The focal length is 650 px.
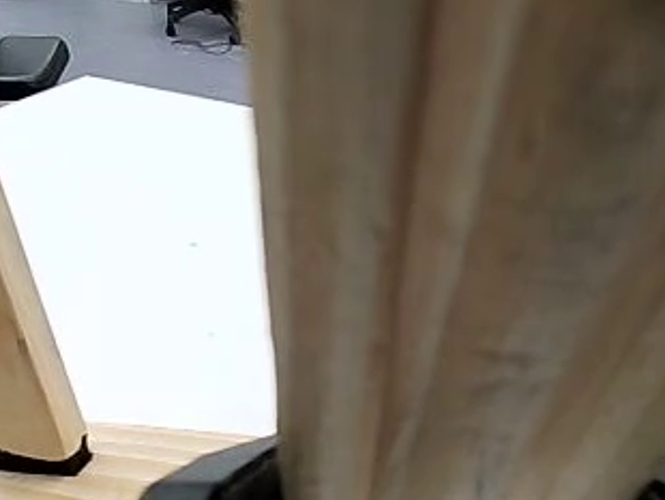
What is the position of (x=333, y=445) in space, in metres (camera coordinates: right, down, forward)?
(0.000, 0.021, 0.067)

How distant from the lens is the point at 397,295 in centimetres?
5.5

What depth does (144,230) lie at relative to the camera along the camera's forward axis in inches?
18.76

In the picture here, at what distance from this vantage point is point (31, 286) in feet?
0.709

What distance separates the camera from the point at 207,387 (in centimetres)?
33.3

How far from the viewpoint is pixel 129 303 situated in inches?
15.66

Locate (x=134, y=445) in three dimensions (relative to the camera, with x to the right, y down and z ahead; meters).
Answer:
(-0.076, 0.075, 0.254)

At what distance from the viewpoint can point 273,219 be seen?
57 millimetres

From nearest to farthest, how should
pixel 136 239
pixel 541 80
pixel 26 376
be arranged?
pixel 541 80 < pixel 26 376 < pixel 136 239

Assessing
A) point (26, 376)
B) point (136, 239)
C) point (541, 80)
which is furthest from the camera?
point (136, 239)

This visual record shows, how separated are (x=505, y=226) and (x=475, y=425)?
0.021 meters

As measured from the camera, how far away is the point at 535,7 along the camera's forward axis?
42 mm

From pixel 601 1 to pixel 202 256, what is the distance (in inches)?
16.48

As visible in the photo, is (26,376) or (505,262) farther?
(26,376)

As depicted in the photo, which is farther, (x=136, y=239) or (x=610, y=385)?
(x=136, y=239)

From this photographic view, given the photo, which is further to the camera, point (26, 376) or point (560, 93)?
point (26, 376)

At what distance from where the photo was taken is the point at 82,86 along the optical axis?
0.724m

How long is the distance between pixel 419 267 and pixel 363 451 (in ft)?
0.077

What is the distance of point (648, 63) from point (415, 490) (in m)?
0.046

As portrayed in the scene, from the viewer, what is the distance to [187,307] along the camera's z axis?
395 mm

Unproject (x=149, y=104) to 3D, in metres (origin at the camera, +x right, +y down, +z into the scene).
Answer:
(-0.168, -0.130, 0.693)

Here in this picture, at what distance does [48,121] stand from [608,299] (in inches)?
25.78
